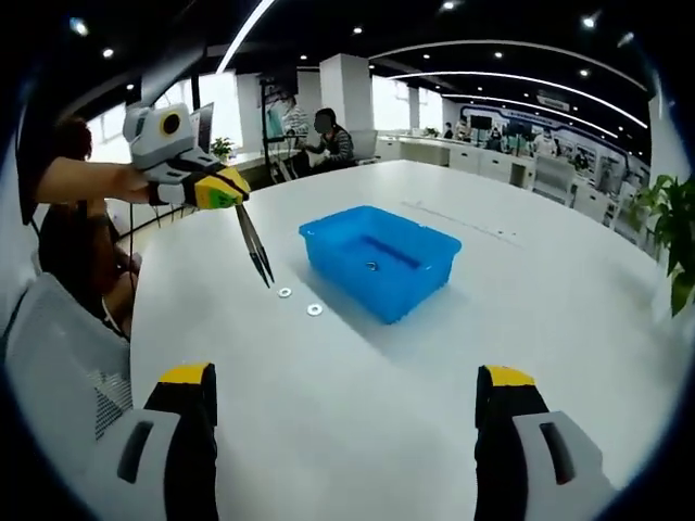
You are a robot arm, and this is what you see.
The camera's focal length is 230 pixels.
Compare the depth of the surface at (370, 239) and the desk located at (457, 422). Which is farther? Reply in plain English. Comparing how far the surface at (370, 239) and the desk located at (457, 422) are from the camera, the farther is the surface at (370, 239).
